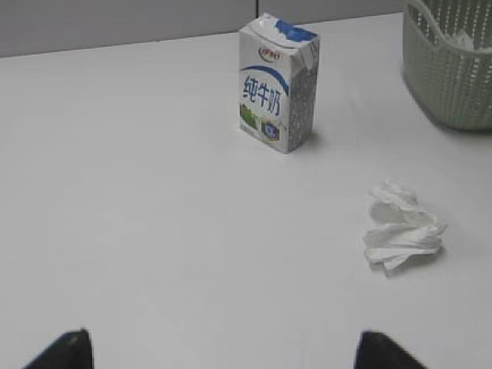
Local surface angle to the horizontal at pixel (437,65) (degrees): 84
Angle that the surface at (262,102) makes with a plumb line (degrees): 3
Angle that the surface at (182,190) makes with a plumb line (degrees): 90
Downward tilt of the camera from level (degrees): 42
